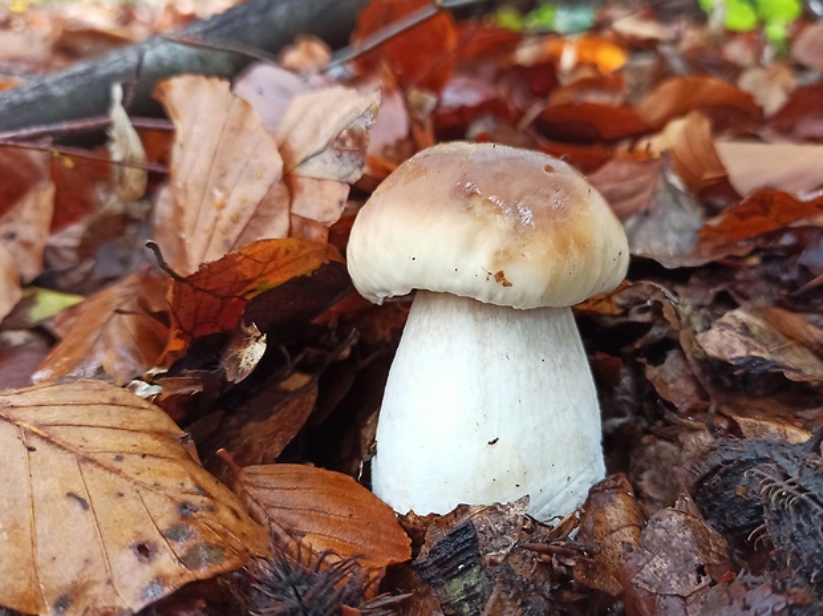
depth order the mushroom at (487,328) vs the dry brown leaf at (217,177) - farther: The dry brown leaf.
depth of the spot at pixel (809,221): 321 millimeters.
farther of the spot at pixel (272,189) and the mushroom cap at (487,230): The spot at pixel (272,189).
